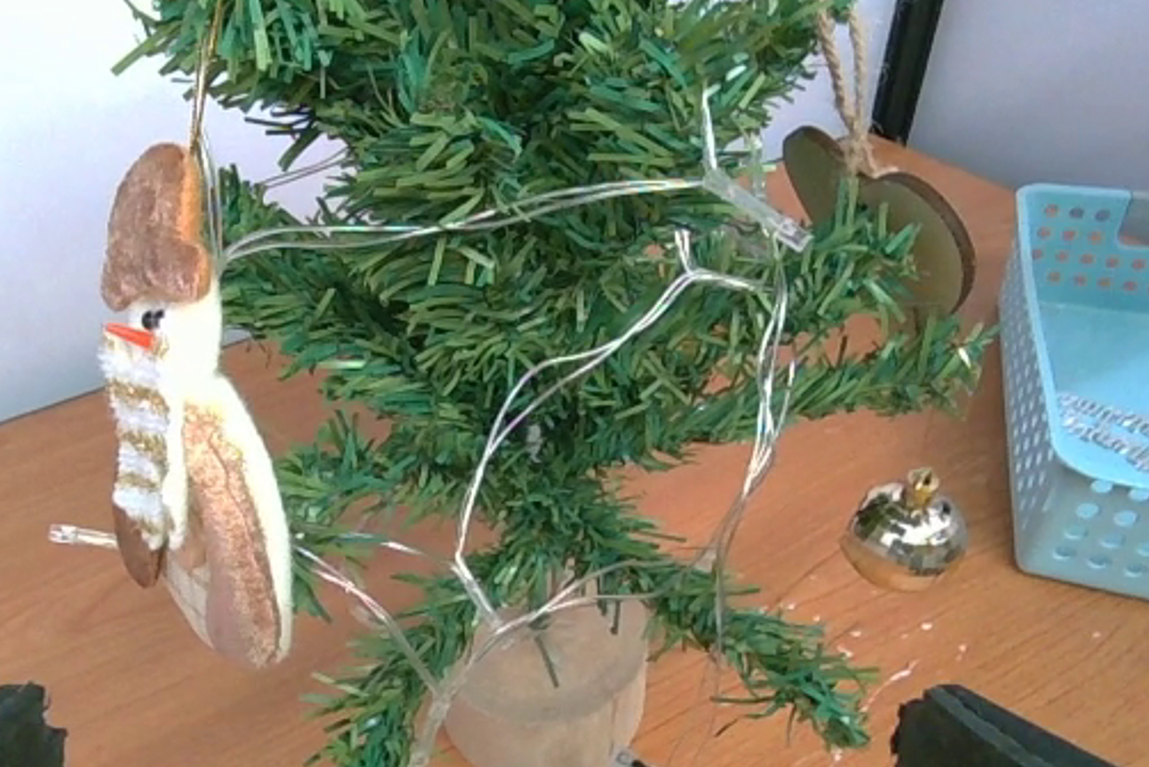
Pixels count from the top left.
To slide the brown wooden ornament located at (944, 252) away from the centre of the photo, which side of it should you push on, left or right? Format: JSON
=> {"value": "left"}
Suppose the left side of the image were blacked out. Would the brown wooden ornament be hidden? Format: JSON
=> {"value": "no"}
